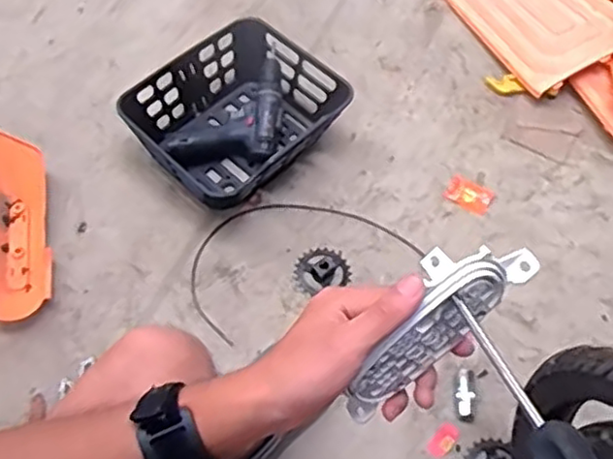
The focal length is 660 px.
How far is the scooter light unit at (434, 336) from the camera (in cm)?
41.1
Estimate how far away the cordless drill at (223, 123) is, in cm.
115.0
